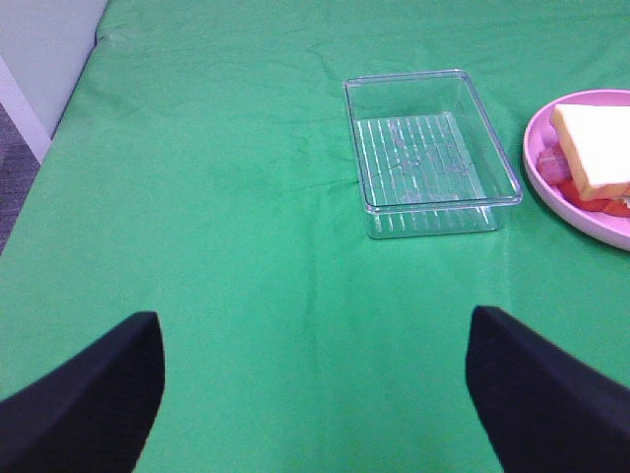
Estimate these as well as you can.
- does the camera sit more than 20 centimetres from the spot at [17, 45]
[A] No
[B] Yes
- B
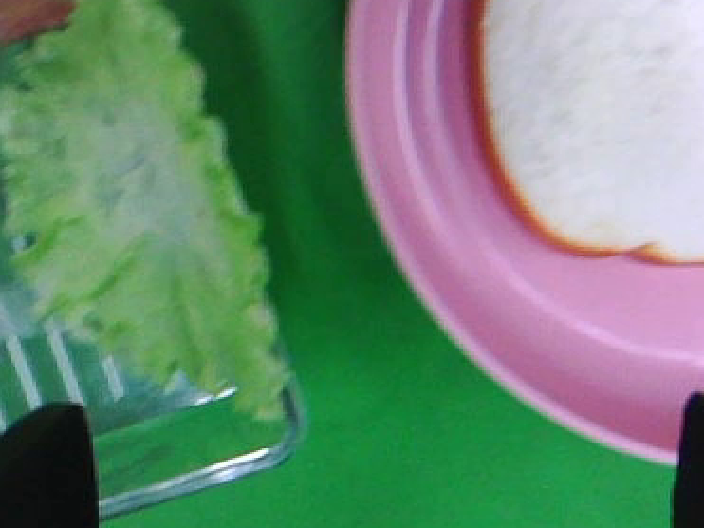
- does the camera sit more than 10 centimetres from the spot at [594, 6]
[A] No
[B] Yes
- B
